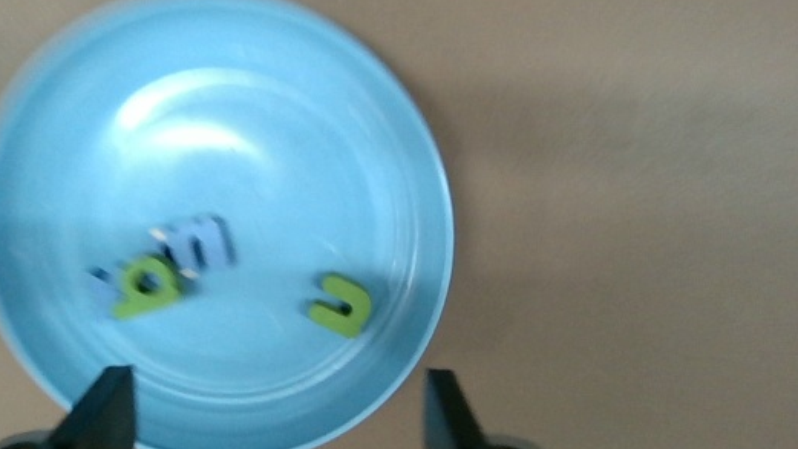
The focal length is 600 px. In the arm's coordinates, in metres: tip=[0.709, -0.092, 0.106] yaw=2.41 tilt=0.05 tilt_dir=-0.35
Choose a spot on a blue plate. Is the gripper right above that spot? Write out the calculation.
Blue plate: at (186, 103)
Going straight down, the gripper lands at: (304, 300)
Gap right in the picture ≈ -0.048 m
Gap up in the picture ≈ 0.088 m
Picture right, in the arm's axes = (cos(yaw), sin(yaw)) = (cos(2.41), sin(2.41)) = (-0.744, 0.668)
Picture up, in the arm's axes = (-sin(yaw), cos(yaw)) = (-0.668, -0.744)
Move = gap right × picture right + gap up × picture up = -0.048 × (-0.744, 0.668) + 0.088 × (-0.668, -0.744) = (-0.023, -0.098) m
Goal = tip + move = (0.709, -0.092) + (-0.023, -0.098) = (0.686, -0.190) m
Length of the move = √((-0.023)² + (-0.098)²) = 0.101 m
Lined up (within 0.02 m)? 0.101 ≥ 0.02, so no
